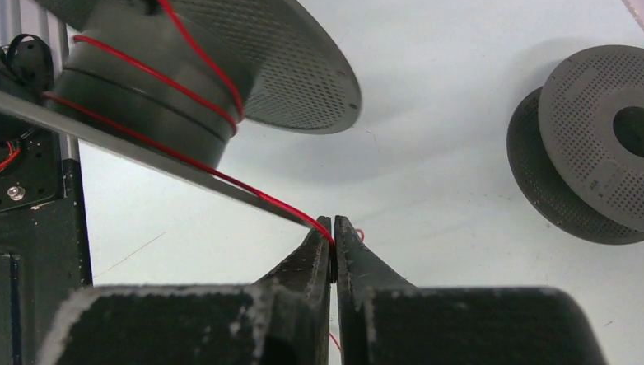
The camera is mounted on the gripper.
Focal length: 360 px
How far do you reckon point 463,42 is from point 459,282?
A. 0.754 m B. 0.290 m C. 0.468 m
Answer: B
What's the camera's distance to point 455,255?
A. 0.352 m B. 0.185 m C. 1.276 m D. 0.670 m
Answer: A
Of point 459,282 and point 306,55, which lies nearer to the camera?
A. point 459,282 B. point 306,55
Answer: B
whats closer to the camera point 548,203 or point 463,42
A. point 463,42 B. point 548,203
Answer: B
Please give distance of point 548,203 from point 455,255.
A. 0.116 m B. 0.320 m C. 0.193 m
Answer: A
